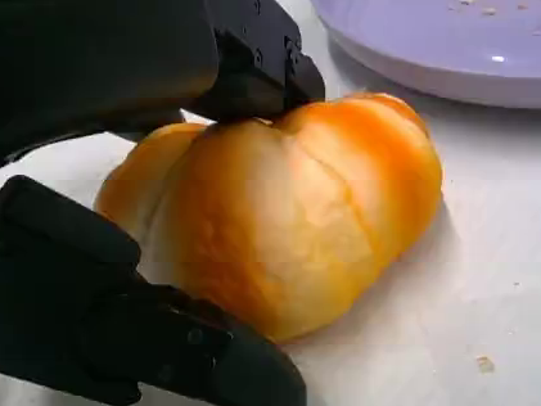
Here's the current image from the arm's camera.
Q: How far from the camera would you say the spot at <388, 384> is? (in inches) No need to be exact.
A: The z-distance from the camera to the spot at <388, 384> is 5 in.
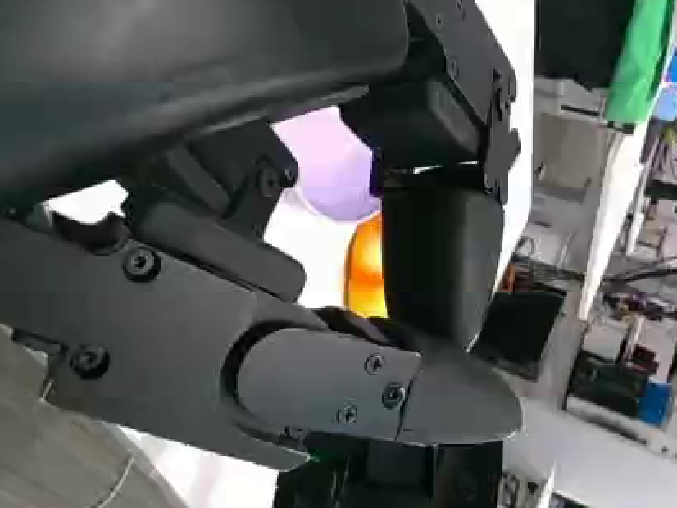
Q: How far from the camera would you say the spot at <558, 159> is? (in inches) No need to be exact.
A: The z-distance from the camera to the spot at <558, 159> is 140 in.
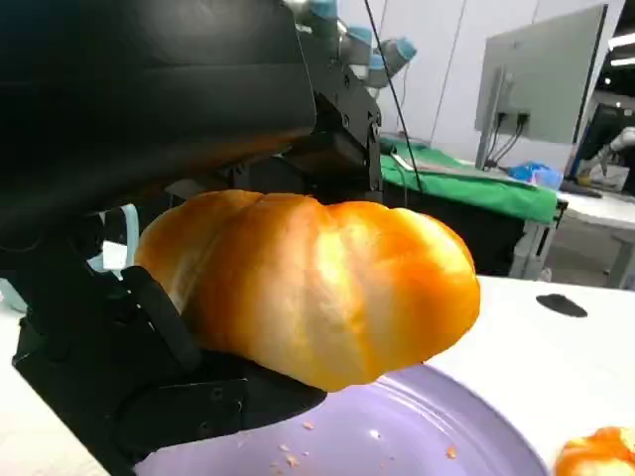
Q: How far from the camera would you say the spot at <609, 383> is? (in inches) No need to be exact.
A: The z-distance from the camera to the spot at <609, 383> is 13 in.
